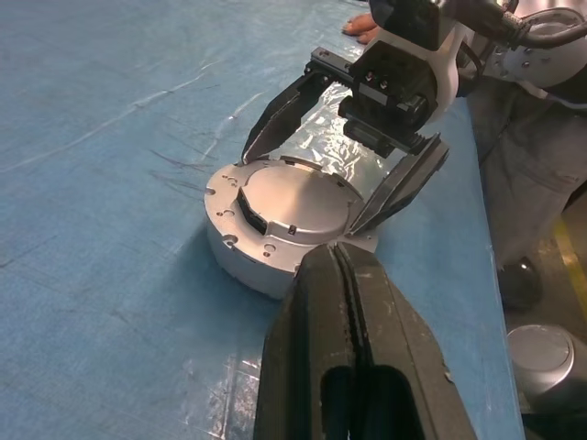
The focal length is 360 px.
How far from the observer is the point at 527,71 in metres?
0.295

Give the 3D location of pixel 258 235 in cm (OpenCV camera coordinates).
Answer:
(-1.9, 0.6, 17.7)

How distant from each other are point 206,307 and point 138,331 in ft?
0.108

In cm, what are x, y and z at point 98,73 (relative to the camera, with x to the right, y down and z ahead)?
(-16.5, -12.5, 29.7)

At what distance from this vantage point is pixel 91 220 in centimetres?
19.8

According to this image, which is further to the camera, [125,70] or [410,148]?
[125,70]

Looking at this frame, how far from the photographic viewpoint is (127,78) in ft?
0.991

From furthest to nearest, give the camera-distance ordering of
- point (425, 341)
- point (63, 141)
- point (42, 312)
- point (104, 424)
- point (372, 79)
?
point (63, 141), point (372, 79), point (42, 312), point (104, 424), point (425, 341)

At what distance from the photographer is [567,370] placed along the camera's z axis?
328 mm

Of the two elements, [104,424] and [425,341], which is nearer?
[425,341]

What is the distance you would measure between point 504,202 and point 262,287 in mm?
790

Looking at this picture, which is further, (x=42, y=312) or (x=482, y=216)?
(x=482, y=216)

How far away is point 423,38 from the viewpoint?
18.3 centimetres

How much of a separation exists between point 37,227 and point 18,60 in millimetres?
186

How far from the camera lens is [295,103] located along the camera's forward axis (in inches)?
8.50

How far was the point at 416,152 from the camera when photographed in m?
0.195

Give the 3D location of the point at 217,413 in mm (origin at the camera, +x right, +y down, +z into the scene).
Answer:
(-33, 79, 149)

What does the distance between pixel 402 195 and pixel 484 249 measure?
0.126 metres

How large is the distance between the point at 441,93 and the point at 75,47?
312mm

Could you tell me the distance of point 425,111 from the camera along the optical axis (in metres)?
0.204

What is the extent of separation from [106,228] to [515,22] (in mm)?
224

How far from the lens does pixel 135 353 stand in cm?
15.7

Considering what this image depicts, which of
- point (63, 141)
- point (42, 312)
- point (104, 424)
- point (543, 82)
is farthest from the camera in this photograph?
point (543, 82)
